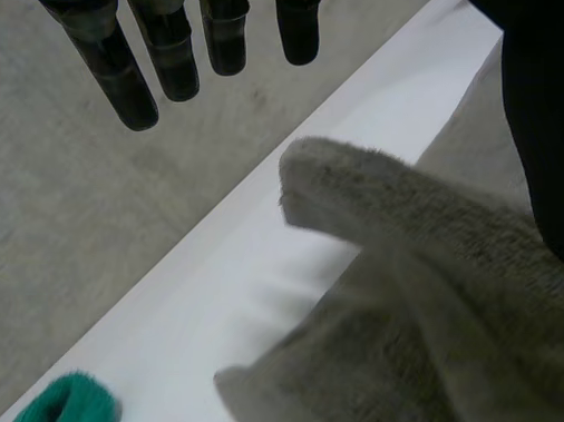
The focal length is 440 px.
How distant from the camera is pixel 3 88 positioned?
1.710 feet

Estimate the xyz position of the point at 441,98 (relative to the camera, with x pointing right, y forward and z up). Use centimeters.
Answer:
(12.9, 34.7, 9.1)

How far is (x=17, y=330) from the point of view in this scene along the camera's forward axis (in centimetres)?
52.2

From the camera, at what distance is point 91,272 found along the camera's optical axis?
0.559m

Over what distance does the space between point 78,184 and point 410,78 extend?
0.411 m

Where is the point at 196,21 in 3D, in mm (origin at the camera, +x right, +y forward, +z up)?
(-116, 617, 260)

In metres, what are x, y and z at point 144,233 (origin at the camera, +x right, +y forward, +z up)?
(-0.180, 0.587, -0.030)

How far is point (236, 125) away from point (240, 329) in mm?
428

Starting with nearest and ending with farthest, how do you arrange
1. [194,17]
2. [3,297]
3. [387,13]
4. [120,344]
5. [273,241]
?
1. [273,241]
2. [120,344]
3. [3,297]
4. [194,17]
5. [387,13]

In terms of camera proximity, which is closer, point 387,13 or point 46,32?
point 46,32

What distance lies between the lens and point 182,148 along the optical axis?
611 mm

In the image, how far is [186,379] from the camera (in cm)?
26.4

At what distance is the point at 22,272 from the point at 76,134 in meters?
0.175

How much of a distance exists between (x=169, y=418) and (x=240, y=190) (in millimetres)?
382

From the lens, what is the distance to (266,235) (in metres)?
0.368

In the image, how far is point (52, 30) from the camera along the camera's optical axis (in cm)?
54.3

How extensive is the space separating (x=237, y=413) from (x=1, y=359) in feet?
1.462

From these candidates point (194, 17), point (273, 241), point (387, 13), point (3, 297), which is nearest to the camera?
point (273, 241)

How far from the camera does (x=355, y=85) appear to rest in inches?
25.21

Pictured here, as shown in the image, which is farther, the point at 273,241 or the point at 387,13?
the point at 387,13

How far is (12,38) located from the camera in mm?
526

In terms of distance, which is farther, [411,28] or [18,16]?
[411,28]

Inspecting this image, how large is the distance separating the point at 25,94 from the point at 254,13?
1.076 feet
